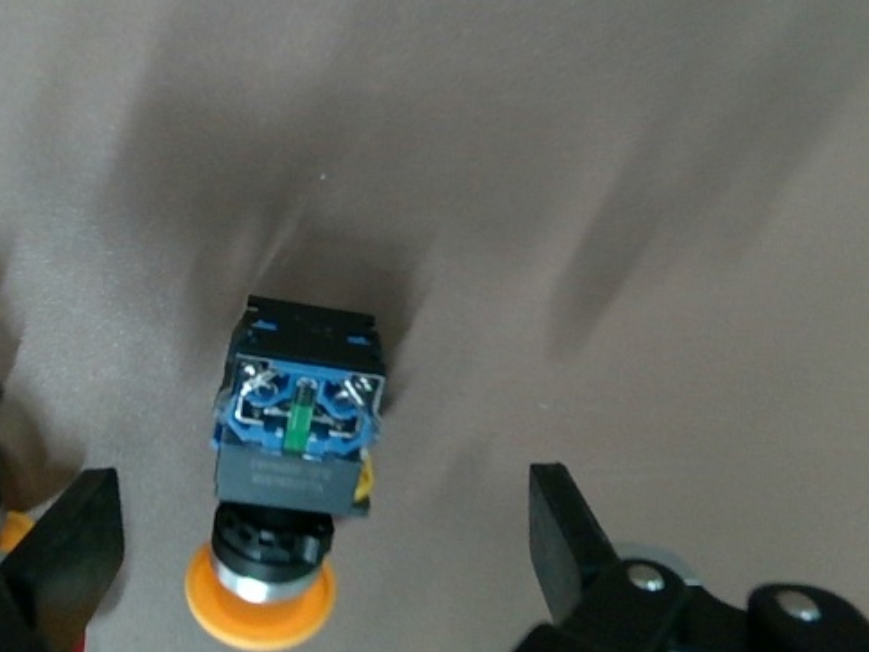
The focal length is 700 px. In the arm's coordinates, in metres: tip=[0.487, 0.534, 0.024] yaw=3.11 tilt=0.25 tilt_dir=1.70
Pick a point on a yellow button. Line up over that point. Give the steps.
Yellow button: pixel (298, 466)
Spot straight below the gripper: (326, 478)
Error right in the picture ≈ -0.006 m
Error up in the picture ≈ 0.007 m
Picture right, in the arm's axes = (cos(yaw), sin(yaw)) = (cos(3.11), sin(3.11)) = (-1.000, 0.032)
Picture up, in the arm's axes = (-sin(yaw), cos(yaw)) = (-0.032, -1.000)
Move = error right × picture right + error up × picture up = -0.006 × (-1.000, 0.032) + 0.007 × (-0.032, -1.000) = (0.006, -0.007) m
New position = tip + move = (0.487, 0.534) + (0.006, -0.007) = (0.493, 0.527) m
Distance to move = √(0.006² + (-0.007)²) = 0.009 m
Already lined up (within 0.02 m)? 0.009 < 0.02, so yes
